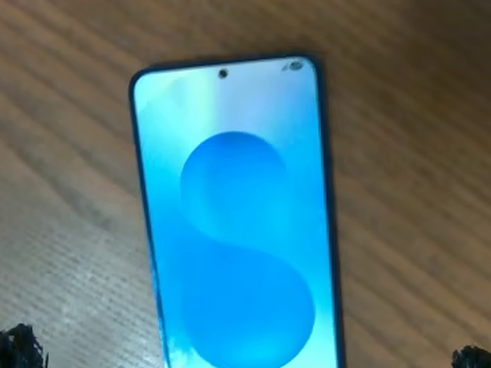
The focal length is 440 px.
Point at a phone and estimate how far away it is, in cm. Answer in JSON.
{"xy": [229, 115], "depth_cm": 16.9}
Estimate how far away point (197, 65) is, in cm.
17.1
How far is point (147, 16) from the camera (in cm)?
17.5
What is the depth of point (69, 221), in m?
0.19
